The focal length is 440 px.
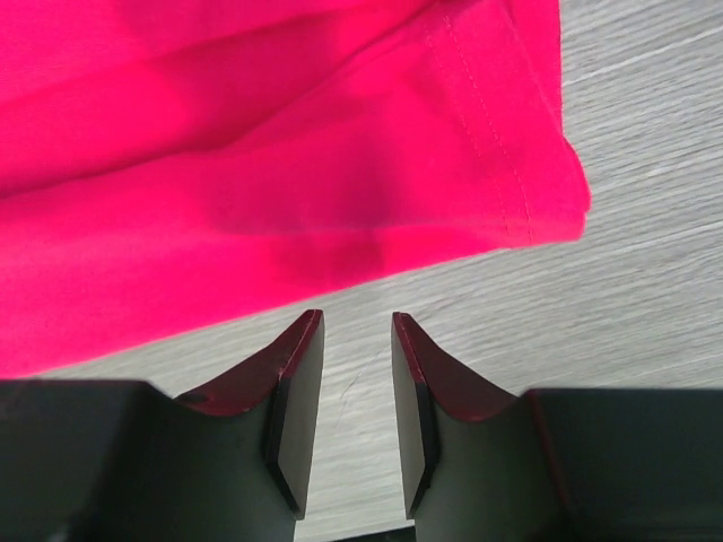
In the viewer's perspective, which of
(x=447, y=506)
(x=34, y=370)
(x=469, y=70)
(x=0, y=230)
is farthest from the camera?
(x=34, y=370)

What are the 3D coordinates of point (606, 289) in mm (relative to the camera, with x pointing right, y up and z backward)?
(99, -8, -179)

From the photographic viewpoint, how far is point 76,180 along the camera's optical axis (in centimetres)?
15.5

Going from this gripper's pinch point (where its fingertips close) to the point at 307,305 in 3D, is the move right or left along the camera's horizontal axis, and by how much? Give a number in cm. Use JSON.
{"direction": "left", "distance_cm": 2.0}

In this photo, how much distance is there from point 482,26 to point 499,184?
4.7 centimetres

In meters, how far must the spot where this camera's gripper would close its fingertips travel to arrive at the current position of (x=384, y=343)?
0.048

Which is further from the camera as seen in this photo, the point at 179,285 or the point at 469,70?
the point at 179,285

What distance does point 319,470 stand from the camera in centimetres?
23.6

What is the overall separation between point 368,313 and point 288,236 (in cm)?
4.8

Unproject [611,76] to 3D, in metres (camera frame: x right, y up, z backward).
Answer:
(0.079, 0.062, -0.139)

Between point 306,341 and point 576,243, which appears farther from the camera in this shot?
point 576,243

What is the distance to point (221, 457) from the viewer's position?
5.2cm

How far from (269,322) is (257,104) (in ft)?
0.287

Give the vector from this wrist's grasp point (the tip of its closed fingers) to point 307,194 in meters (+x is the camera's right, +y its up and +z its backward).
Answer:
(-0.016, 0.044, -0.003)

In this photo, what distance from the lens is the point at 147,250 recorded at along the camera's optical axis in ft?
0.530

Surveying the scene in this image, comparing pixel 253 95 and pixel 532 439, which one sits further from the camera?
pixel 253 95

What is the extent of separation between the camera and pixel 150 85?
0.459 feet

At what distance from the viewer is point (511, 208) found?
0.145 metres

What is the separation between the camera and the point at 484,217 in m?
0.150

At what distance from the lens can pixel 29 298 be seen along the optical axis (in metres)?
0.177

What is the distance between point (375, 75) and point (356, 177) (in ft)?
0.107

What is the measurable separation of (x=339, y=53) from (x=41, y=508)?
0.135 m

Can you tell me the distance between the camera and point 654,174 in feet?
0.508

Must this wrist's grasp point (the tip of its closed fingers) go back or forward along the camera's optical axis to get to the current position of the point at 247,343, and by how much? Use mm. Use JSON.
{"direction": "forward", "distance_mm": 43}

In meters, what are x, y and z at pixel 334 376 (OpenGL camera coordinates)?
(-0.013, -0.049, -0.203)

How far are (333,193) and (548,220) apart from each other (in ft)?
0.236

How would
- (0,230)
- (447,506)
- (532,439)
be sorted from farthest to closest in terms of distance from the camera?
(0,230), (447,506), (532,439)
